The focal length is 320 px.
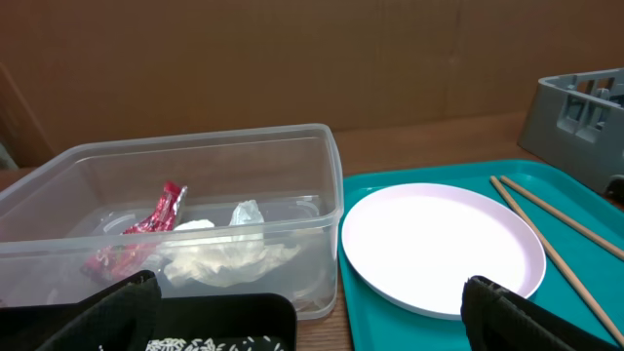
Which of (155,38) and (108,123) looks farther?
(108,123)

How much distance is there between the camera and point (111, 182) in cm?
40.0

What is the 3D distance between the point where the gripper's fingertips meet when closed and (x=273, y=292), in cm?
18.0

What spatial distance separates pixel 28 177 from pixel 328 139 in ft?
1.010

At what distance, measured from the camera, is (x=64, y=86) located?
0.563 m

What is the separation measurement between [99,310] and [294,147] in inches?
12.60

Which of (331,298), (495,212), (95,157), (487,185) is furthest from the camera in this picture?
(487,185)

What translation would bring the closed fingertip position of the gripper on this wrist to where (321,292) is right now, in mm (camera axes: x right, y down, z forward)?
(8, 65, 174)

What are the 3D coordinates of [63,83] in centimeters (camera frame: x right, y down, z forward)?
(-44.6, -16.7, 56.0)

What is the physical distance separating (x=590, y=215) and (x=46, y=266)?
1.726ft

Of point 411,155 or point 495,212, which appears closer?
point 495,212

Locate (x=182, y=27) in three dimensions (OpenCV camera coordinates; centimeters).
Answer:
(-21.5, -24.5, 51.9)

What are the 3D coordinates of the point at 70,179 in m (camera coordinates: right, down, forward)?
(-0.283, 0.004, 0.366)

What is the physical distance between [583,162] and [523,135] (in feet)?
0.359

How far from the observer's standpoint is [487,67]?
23.11 inches

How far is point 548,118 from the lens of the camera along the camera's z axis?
45.4cm

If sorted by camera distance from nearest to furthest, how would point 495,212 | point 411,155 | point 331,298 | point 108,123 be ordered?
point 331,298 → point 495,212 → point 411,155 → point 108,123

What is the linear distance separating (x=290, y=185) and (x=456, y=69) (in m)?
0.400

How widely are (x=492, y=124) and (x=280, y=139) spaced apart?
1.435ft

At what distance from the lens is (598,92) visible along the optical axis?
0.491 meters

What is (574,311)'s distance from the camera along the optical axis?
25.6 centimetres

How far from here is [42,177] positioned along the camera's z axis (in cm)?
32.9

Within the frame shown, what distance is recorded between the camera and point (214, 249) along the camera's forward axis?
0.779 ft

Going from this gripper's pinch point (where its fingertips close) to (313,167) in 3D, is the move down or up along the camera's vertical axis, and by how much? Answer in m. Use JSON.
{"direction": "up", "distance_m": 0.045}

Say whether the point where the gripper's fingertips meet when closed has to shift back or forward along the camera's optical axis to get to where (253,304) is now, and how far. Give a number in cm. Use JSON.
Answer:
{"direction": "forward", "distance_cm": 14.7}

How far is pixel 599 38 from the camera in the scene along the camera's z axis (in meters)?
0.577
